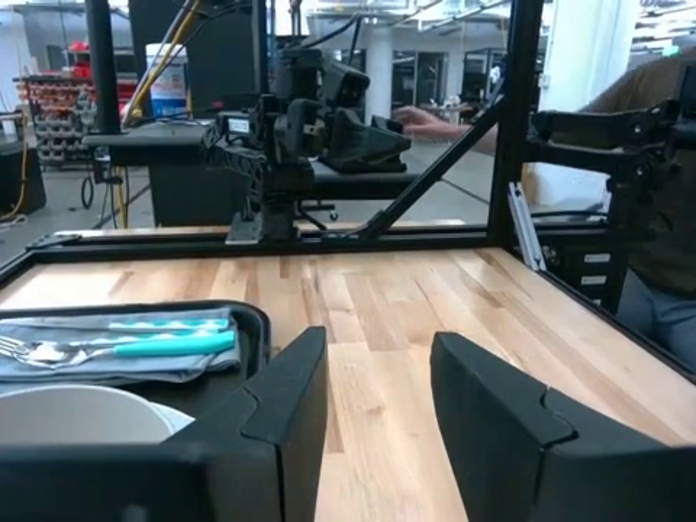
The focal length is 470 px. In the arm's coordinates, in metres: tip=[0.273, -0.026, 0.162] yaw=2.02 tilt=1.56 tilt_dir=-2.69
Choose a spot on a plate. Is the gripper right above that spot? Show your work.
Plate: at (29, 421)
Where the gripper would land: below the picture
Error right in the picture: about -0.193 m
Error up in the picture: about 0.130 m
Picture right, in the arm's axes = (cos(yaw), sin(yaw)) = (cos(2.02), sin(2.02)) = (-0.434, 0.901)
Picture up, in the arm's axes = (-sin(yaw), cos(yaw)) = (-0.901, -0.434)
Move = error right * picture right + error up * picture up = -0.193 * (-0.434, 0.901) + 0.130 * (-0.901, -0.434) = (-0.033, -0.230) m
New position = tip + move = (0.273, -0.026) + (-0.033, -0.230) = (0.240, -0.256) m
Length of the move = sqrt((-0.033)^2 + (-0.230)^2) = 0.232 m
Lined up (within 0.02 m)? 0.232 >= 0.02, so no
